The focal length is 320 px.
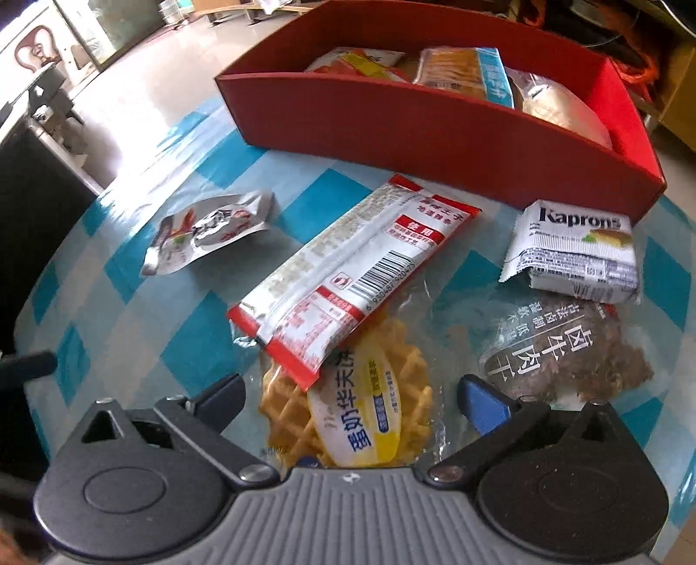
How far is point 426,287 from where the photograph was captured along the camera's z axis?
166mm

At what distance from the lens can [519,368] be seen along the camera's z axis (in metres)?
0.136

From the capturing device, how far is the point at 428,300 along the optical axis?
16.3 cm

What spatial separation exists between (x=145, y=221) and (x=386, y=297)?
0.679 ft

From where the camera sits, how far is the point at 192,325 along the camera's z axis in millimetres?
179

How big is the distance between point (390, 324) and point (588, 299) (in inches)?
4.04

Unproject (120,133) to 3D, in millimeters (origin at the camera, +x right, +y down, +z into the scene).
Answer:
(-814, -595, 811)

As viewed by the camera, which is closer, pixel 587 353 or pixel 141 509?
pixel 141 509

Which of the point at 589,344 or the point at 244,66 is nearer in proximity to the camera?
the point at 589,344

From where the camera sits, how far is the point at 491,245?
0.171 metres

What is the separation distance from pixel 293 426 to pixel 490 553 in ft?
0.326

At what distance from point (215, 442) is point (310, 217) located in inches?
5.99

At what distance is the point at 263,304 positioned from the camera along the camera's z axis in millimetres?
144

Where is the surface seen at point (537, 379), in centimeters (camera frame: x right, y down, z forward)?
(8.7, 3.6, 13.1)

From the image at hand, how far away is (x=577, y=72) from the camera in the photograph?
0.605ft

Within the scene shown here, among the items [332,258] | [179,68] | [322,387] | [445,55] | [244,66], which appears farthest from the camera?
[179,68]

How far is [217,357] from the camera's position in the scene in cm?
17.0

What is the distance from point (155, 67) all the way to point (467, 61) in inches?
63.32

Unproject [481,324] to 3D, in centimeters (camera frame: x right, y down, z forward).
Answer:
(6.5, 1.1, 15.4)

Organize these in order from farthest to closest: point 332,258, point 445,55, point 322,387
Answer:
point 445,55, point 332,258, point 322,387

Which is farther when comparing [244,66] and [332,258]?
[244,66]

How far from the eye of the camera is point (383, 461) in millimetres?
112

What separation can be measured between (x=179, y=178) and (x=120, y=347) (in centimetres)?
14.3
